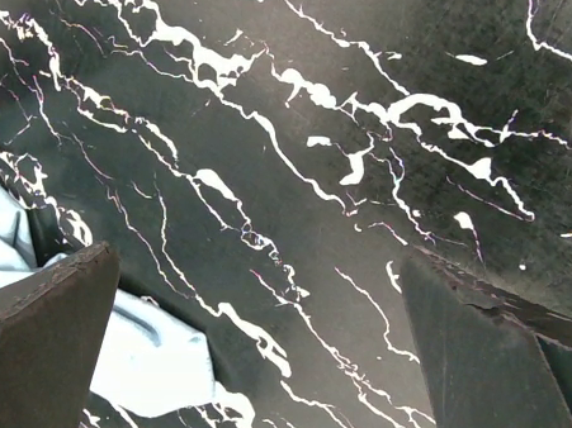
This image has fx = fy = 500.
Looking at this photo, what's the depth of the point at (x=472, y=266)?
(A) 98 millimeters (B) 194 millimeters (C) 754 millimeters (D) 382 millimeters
B
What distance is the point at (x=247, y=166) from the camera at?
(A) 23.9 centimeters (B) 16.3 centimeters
A
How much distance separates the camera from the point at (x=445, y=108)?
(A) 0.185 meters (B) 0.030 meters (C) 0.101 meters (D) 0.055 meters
A
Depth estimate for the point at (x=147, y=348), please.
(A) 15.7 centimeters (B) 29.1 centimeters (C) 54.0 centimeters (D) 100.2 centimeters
B
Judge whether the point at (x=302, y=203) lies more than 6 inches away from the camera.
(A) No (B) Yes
B
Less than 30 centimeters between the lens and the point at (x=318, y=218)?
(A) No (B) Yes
B
